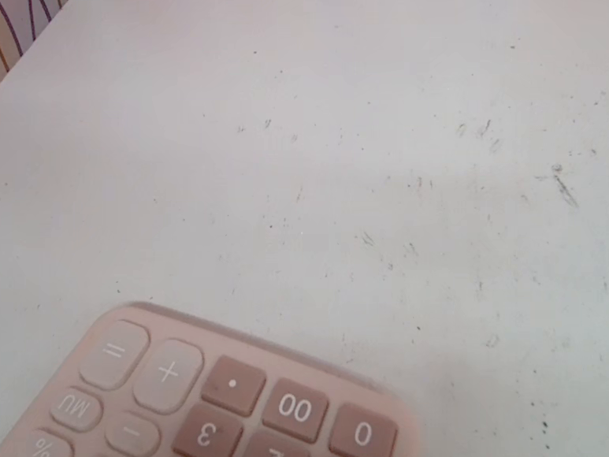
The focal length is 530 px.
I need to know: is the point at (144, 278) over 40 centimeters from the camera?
no
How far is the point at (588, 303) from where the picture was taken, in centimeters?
19.8 centimeters
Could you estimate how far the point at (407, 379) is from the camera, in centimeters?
18.6 centimeters
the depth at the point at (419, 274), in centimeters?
21.0 centimeters
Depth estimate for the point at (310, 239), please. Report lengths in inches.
8.8 inches
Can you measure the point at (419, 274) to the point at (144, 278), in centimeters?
11.2 centimeters
